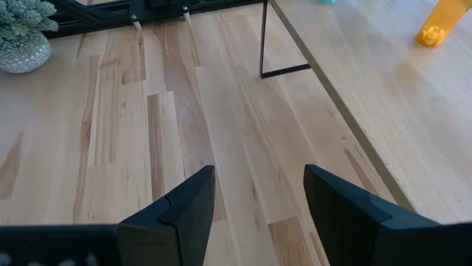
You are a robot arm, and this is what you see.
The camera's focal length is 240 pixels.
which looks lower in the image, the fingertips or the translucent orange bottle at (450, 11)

the fingertips

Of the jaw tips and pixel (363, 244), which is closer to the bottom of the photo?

pixel (363, 244)

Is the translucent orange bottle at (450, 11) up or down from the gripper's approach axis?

up

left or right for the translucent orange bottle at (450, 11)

right

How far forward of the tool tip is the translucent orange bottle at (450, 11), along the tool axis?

about 0.133 metres

